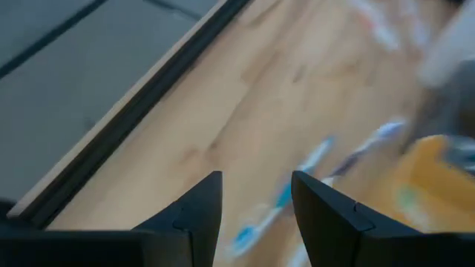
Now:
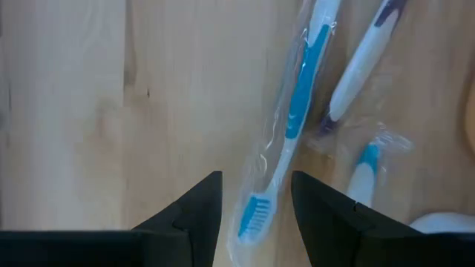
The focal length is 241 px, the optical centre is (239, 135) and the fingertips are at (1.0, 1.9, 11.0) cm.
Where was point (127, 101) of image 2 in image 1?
[207, 156]
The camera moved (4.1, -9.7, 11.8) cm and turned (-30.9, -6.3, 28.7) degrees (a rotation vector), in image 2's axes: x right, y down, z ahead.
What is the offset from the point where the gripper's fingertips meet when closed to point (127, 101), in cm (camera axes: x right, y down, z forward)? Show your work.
In image 1: (207, 156)
Lens distortion: small
Without the rotation = (207, 156) rotated by (30.9, 6.3, -28.7) degrees = (212, 32)
Disparity in x = 212 - 127 = 85 px
Pixels from centre = 212 - 239 = -27 px
Depth = (focal length * move right - pixels from centre * move ahead) / disparity = (241 * 4.1 - (-27) * 11.8) / 85 = (988.1 - (-318.6)) / 85 = 1306.7 / 85 = 15.4 cm
Right of the camera = (x - centre x) * depth / focal length = (127 - 239) * 15.4 / 241 = -7.2 cm
Down from the camera = (y - centre y) * depth / focal length = (101 - 135) * 15.4 / 241 = -2.2 cm
From the fingertips = (right, down, depth) - fingertips = (-7.2, -2.2, 15.4) - (1.0, 1.9, 11.0) = (-8.2, -4.1, 4.4) cm
Between the fingers? no
